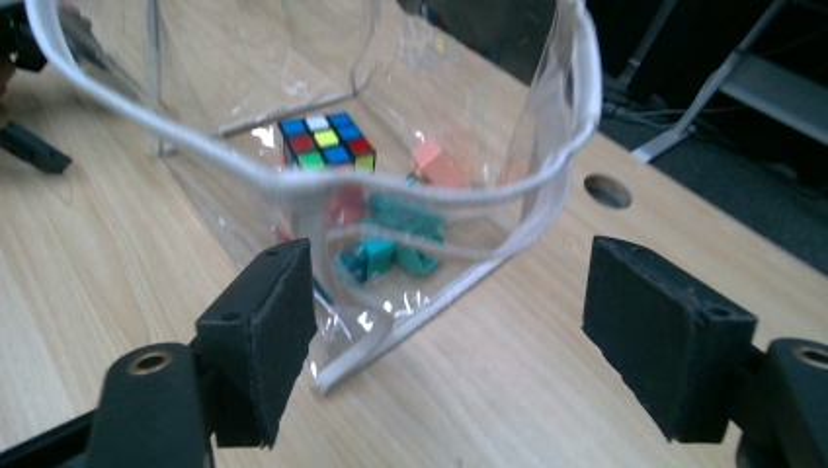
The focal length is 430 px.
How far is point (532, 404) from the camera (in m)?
0.263
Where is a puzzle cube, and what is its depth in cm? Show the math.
Position in the image: (327, 143)
Edges: (284, 142), (368, 142)
Size in pixels = 368 - 284 = 84 px
Actual size ≈ 5.8 cm
Depth = focal length * actual size / size in pixels = 430 * 5.8 / 84 = 29.7 cm
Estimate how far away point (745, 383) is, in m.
0.063
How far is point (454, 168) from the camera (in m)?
0.307
